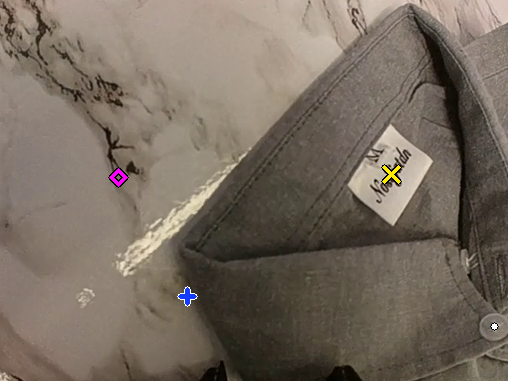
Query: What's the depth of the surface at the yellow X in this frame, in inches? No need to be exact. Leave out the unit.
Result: 4
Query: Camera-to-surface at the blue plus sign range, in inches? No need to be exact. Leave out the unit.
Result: 4
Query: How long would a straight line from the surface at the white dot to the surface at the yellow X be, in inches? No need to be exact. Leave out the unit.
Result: 3
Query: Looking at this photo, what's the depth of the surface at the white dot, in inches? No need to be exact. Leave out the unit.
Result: 4
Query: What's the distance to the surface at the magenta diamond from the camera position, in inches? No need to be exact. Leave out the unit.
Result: 3
